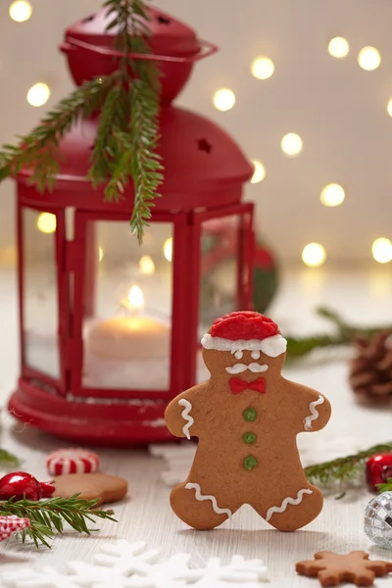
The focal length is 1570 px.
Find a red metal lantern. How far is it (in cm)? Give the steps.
Position in the image: (133, 287)
Edge pixels: (89, 440), (174, 20)
Apparent size = sqrt((174 - 89)^2 + (440 - 20)^2) = 429 px
Actual size ≈ 21.0 cm
Distance = focal length * actual size / apparent size = 1570 * 21.0 / 429 = 76.9 cm
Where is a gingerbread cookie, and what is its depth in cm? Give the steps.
Position in the image: (246, 429)
Edge pixels: (244, 312), (269, 523)
Apparent size = sqrt((269 - 244)^2 + (523 - 312)^2) = 212 px
Actual size ≈ 9.1 cm
Distance = focal length * actual size / apparent size = 1570 * 9.1 / 212 = 67.4 cm
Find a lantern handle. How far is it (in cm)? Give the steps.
Position in the image: (148, 57)
Edge pixels: (60, 47), (215, 51)
Apparent size = sqrt((215 - 60)^2 + (51 - 47)^2) = 155 px
Actual size ≈ 7.5 cm
Distance = focal length * actual size / apparent size = 1570 * 7.5 / 155 = 76.0 cm
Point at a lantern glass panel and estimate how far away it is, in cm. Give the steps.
Position in the image: (127, 308)
Edge pixels: (127, 220), (127, 388)
Apparent size = 388 - 220 = 168 px
Actual size ≈ 8.3 cm
Distance = focal length * actual size / apparent size = 1570 * 8.3 / 168 = 77.6 cm
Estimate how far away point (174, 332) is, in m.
0.764
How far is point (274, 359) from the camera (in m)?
0.667
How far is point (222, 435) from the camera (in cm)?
67.2
